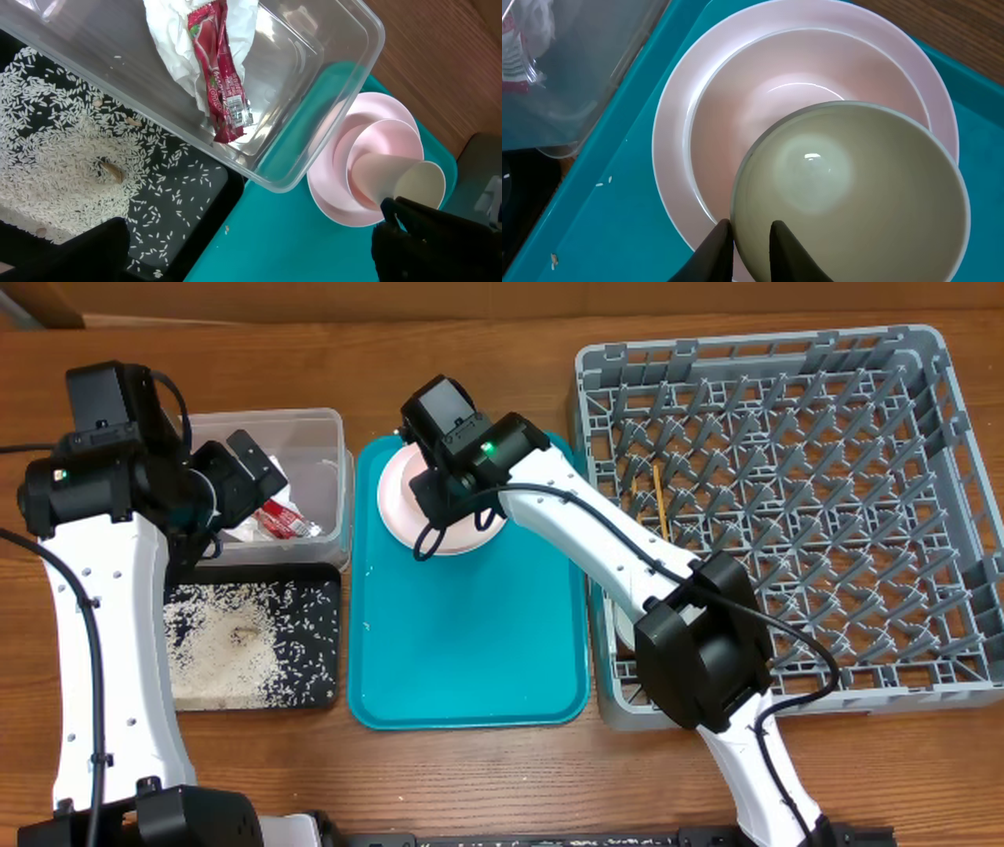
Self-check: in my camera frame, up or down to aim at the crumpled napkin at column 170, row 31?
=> Move the hand up.
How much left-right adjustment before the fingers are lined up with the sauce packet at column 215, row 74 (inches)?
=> About 1.4 in to the left, I think.
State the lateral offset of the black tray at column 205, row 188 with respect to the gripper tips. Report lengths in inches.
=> Around 2.2 in to the left.
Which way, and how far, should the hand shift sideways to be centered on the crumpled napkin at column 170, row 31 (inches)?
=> Best guess: 3.1 in to the left.
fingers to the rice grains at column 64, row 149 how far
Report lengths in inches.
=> Approximately 10.0 in.
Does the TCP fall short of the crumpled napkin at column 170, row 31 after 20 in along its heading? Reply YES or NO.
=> NO
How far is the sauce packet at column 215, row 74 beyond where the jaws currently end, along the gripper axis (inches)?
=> Roughly 7.1 in ahead of the tips.
